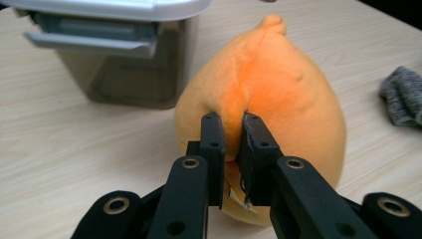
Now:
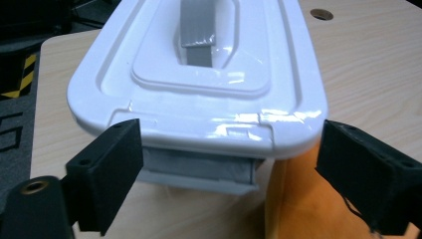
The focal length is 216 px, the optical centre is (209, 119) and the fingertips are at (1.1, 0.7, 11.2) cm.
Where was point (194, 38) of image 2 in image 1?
out of view
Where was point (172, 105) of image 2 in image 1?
out of view
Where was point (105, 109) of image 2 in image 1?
out of view
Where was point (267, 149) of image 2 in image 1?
[148, 9]
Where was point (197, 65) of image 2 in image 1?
out of view
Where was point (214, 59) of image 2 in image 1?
out of view
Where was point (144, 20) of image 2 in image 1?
out of view
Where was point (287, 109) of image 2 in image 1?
out of view
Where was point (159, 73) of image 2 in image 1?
out of view
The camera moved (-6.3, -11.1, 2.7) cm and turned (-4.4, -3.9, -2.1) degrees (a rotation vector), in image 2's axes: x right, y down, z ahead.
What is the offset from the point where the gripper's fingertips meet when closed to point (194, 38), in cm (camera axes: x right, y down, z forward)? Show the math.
Match in image 1: out of view, so can't triangulate
Estimated depth: about 15.2 cm
Right of the camera = (x - centre x) * depth / focal length = (194 - 209) * 15.2 / 216 = -1.1 cm
Down from the camera = (y - centre y) * depth / focal length = (38 - 119) * 15.2 / 216 = -5.7 cm
From the fingertips = (right, down, depth) - fingertips = (-1.1, -5.7, 15.2) - (1.1, 0.7, 11.2) = (-2.2, -6.4, 4.0) cm
If I closed now, would that point be between the fingertips? no
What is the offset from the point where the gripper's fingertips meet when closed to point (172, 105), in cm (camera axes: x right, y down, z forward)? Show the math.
Match in image 1: out of view, so can't triangulate
Estimated depth: about 13.7 cm
Right of the camera = (x - centre x) * depth / focal length = (172 - 209) * 13.7 / 216 = -2.3 cm
Down from the camera = (y - centre y) * depth / focal length = (105 - 119) * 13.7 / 216 = -0.9 cm
From the fingertips = (right, down, depth) - fingertips = (-2.3, -0.9, 13.7) - (1.1, 0.7, 11.2) = (-3.4, -1.6, 2.5) cm
If I closed now, would that point be between the fingertips? no
